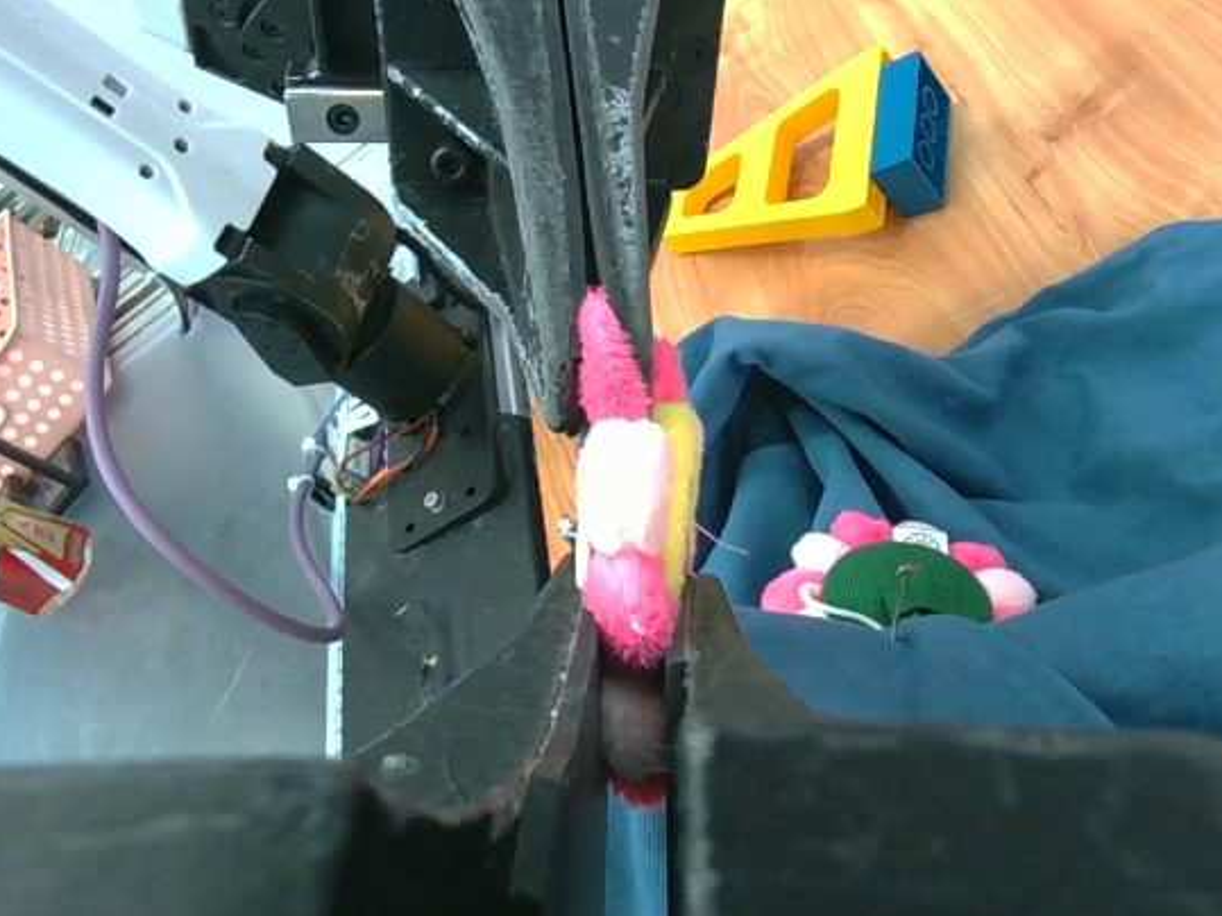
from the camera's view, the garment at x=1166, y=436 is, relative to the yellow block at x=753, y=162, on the right.
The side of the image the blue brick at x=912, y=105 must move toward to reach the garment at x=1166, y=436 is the right.
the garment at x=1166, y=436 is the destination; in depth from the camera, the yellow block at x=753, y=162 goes closer
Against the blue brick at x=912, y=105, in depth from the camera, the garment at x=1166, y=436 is closer.
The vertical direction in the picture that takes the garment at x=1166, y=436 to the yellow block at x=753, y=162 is up.
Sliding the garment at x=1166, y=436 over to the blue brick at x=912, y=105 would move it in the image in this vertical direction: up.
